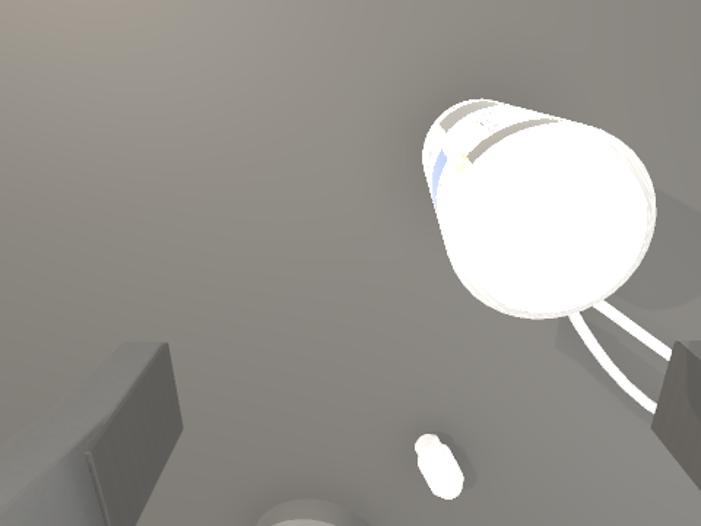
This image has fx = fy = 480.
Camera-to-plug at (x=438, y=466) range?
About 29.5 cm.
Where along the depth axis is the can at (x=536, y=208), counting from the camera?
About 11.9 cm.
Along the viewing direction, how far away is the spot at (x=19, y=133)?
About 26.4 cm.
Give me the range from the camera to the spot at (x=22, y=240).
About 28.7 cm.
Determine the distance from the can at (x=536, y=208) to the plug at (x=438, y=466).
About 22.4 cm.
If I'm looking through this camera, how far away is the spot at (x=549, y=37)?
About 22.3 cm.
Distance of the spot at (x=571, y=512) from the lens?
About 32.4 cm.
how far away is the spot at (x=56, y=241) from the camera in this shot
About 28.5 cm.
